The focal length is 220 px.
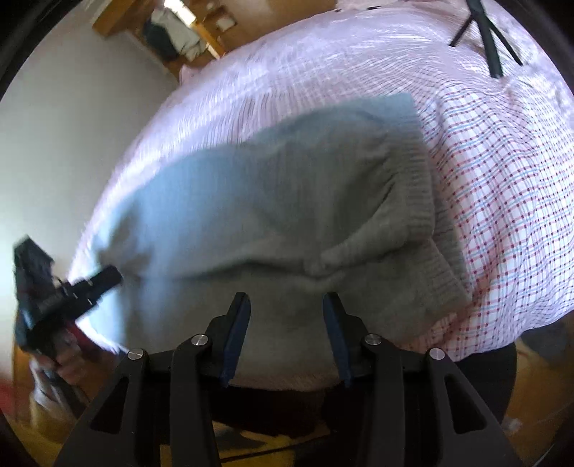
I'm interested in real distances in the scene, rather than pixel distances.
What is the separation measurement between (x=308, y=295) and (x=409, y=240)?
2.63 inches

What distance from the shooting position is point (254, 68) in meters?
0.358

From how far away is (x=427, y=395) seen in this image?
0.048 meters

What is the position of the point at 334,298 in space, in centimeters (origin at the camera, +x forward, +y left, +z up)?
(10.4, -2.3, -2.8)

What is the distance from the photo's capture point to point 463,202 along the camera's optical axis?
95 mm

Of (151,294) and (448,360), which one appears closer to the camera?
(448,360)

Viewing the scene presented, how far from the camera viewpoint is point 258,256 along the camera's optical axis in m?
0.148

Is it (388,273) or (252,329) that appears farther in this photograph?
(252,329)

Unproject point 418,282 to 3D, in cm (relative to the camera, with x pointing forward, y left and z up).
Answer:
(10.1, -7.0, -2.2)

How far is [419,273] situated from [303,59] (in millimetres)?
361

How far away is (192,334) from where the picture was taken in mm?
161

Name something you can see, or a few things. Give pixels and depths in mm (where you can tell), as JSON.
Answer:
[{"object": "tripod", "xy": [488, 40]}, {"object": "pink checked sheet", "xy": [502, 180]}, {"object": "ribbed waistband", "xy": [416, 201], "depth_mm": 104}]

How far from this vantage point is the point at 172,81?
7.907 ft

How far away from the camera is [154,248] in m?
0.214

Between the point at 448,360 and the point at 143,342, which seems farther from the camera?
the point at 143,342

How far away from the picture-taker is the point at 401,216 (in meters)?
0.107

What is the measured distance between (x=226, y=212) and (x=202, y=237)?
32mm

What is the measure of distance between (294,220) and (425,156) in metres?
0.093
